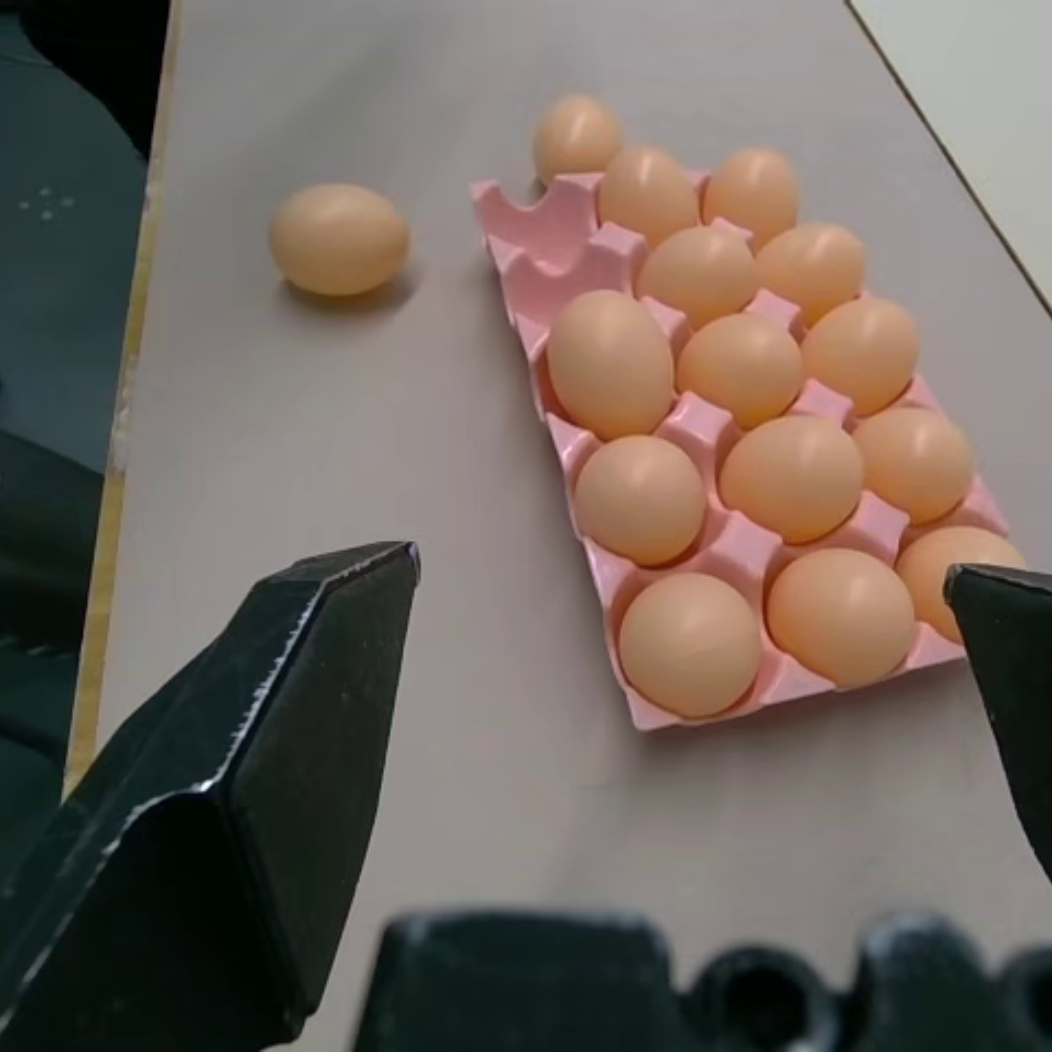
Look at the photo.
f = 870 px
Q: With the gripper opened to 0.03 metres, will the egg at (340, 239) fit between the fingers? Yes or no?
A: no
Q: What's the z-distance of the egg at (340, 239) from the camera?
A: I'd estimate 0.304 metres.
